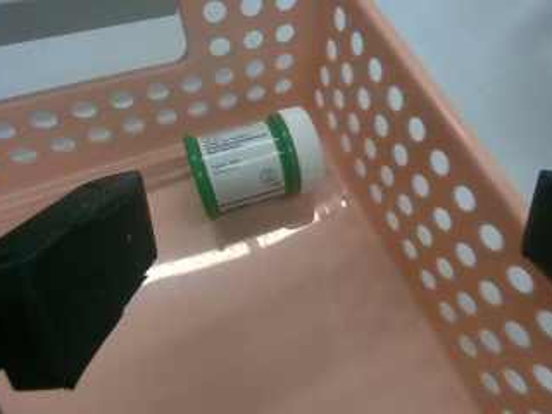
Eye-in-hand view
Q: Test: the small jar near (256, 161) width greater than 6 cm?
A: No
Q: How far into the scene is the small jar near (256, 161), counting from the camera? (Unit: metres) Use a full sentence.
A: The small jar near (256, 161) lies at roughly 0.161 m from the camera.
